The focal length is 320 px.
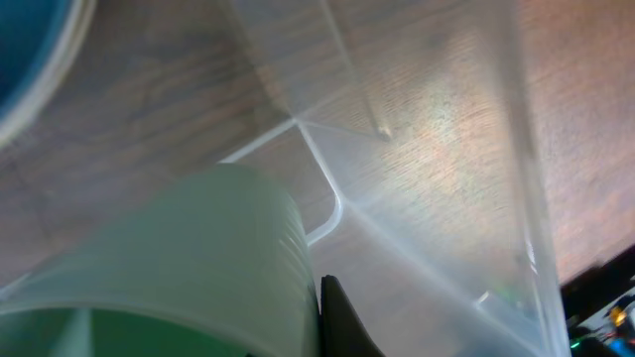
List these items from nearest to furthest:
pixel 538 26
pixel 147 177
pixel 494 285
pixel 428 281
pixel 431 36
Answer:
1. pixel 147 177
2. pixel 431 36
3. pixel 538 26
4. pixel 428 281
5. pixel 494 285

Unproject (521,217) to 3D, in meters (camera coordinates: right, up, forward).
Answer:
(0.175, -0.033, 0.275)

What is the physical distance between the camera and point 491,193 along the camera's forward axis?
0.254 m

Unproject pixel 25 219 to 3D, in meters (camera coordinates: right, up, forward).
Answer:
(-0.147, -0.020, 0.160)

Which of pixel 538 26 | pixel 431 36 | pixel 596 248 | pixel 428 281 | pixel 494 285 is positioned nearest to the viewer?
pixel 431 36

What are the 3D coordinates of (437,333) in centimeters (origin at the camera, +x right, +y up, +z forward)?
(10.8, -14.1, 29.2)

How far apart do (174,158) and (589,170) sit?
337 millimetres

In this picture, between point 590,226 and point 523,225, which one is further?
point 590,226

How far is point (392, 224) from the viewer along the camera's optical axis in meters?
0.232

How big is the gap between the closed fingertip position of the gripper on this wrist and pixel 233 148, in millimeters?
109

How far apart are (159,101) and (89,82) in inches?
1.19

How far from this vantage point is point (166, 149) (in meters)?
0.169

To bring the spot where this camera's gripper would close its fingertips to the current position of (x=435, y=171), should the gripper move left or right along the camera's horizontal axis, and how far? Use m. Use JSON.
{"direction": "right", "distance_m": 0.084}

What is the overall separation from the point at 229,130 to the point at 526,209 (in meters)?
0.252

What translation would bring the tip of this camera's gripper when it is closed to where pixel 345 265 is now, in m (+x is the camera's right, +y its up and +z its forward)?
(0.021, -0.028, 0.136)

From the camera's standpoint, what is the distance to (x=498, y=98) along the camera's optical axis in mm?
225

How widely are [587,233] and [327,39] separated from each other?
323 millimetres

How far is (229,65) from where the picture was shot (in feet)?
0.541

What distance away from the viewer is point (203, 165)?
17.7 centimetres

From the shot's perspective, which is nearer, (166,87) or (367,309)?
(166,87)

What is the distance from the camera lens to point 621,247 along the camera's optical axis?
34.2 centimetres

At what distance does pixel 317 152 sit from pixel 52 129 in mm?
133

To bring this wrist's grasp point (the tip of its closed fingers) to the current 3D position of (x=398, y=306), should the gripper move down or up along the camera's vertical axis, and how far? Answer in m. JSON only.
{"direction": "down", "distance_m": 0.071}

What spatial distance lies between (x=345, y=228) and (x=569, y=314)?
0.940 ft

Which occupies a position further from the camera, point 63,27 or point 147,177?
point 147,177

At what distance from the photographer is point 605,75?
0.250 m

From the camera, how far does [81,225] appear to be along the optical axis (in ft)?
0.553
